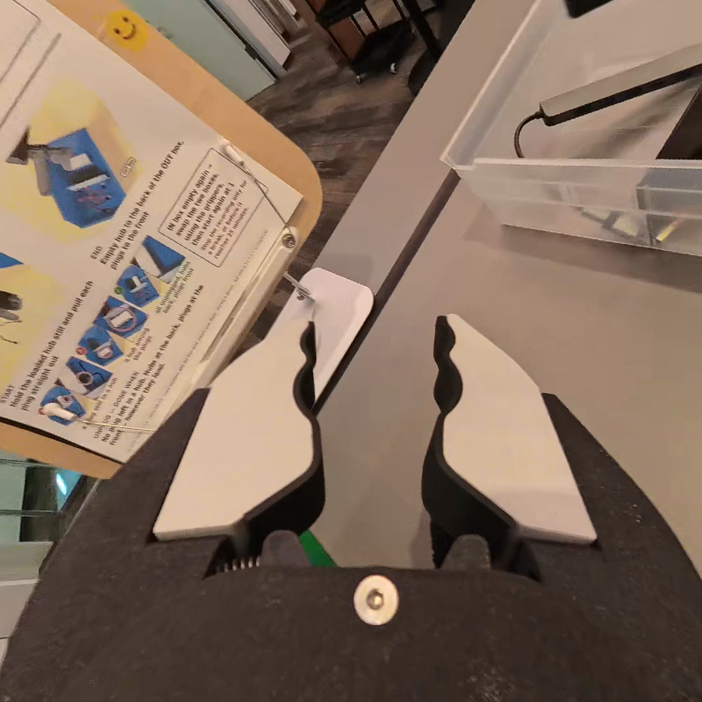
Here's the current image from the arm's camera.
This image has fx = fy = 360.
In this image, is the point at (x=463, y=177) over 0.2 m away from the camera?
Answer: Yep.
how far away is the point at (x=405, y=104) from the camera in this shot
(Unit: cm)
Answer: Approximately 189.8 cm.
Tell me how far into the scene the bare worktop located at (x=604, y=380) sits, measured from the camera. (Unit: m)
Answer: Approximately 0.243 m.
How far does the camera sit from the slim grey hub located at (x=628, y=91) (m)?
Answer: Approximately 0.275 m.
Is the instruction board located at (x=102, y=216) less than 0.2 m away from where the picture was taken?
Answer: Nope.
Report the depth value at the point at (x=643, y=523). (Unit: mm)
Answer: Approximately 60 mm.
